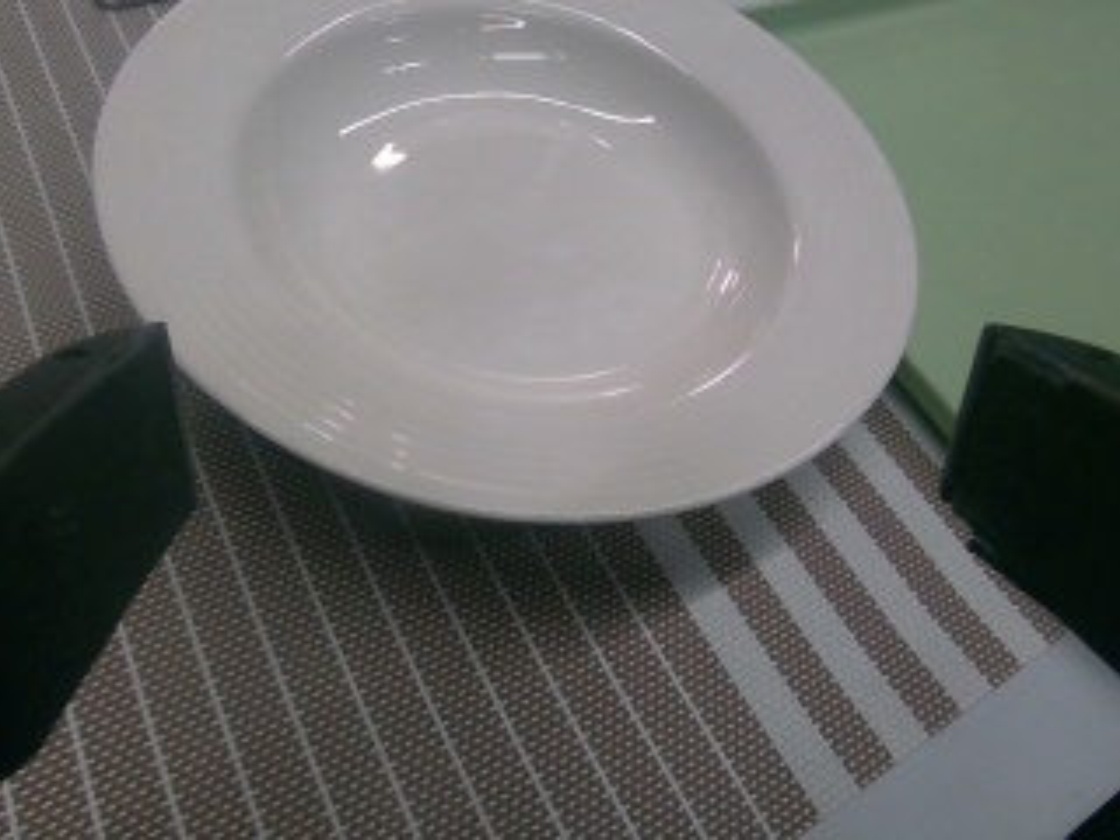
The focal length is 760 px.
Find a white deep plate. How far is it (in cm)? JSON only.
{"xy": [509, 239], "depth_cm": 22.0}
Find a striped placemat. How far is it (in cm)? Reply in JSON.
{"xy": [390, 670], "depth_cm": 16.2}
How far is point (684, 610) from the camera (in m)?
0.179
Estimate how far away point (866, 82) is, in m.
0.293
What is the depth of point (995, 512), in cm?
8.3
